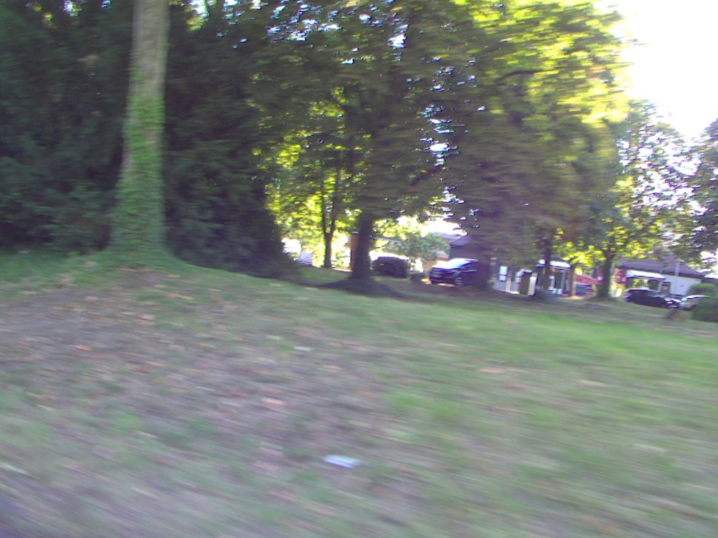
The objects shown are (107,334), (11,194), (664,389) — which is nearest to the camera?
(664,389)

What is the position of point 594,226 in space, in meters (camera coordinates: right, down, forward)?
(10.41, -1.77, 27.99)

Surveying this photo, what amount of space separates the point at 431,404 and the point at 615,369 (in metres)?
2.28

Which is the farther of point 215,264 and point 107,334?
point 215,264

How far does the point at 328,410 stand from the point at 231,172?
8.80 meters

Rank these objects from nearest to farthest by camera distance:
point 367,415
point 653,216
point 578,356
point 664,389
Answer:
point 367,415 < point 664,389 < point 578,356 < point 653,216

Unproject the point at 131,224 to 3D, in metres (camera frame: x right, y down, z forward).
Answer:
(-3.62, -0.66, 10.34)

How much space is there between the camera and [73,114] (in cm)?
1278

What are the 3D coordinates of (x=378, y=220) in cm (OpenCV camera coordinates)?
(53, -118, 1643)

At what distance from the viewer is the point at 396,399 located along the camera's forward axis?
5.63 m

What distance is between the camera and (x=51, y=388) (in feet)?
19.9

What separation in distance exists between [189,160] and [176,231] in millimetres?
1420

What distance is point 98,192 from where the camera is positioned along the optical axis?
1223 cm

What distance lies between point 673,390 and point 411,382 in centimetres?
253

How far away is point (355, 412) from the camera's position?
5.59 meters

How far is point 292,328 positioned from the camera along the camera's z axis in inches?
310

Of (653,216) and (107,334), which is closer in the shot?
(107,334)

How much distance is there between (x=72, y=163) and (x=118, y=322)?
457 cm

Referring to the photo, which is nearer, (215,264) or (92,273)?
(92,273)

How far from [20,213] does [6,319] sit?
3531mm

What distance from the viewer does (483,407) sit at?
563 centimetres

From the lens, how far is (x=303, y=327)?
25.8 feet

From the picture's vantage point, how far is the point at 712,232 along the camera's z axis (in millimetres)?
38174
